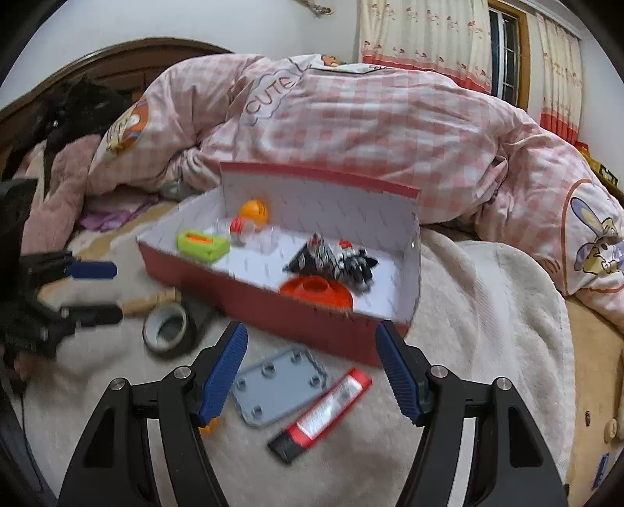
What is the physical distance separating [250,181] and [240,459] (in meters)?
0.314

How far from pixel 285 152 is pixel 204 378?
1.019 feet

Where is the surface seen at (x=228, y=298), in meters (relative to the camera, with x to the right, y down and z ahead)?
(-0.068, 0.030, 0.186)

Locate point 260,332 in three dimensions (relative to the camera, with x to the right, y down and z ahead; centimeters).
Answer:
(-4.3, 5.9, 19.1)

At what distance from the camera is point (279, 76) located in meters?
0.325

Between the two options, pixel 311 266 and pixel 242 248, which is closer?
pixel 311 266

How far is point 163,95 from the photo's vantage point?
1.074ft

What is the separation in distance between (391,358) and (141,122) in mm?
526

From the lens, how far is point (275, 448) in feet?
0.354

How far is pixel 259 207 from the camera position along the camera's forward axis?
1.013 ft

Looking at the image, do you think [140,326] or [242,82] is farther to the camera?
[242,82]

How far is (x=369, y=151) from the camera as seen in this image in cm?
27.7

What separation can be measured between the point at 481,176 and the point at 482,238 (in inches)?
4.97

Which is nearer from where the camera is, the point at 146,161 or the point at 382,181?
the point at 382,181

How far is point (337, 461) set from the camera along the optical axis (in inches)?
4.26

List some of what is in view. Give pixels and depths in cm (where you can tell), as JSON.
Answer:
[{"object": "wooden headboard", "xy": [129, 59]}, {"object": "orange disc", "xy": [316, 291], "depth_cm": 21.1}, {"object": "red tube", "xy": [324, 415], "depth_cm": 12.7}, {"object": "pink checked quilt", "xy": [371, 117], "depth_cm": 26.4}, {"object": "white fleece blanket", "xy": [488, 312], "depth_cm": 19.4}, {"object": "grey plate", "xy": [279, 384], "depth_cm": 15.1}]

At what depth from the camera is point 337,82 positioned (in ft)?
0.932

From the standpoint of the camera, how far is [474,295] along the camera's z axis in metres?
0.220
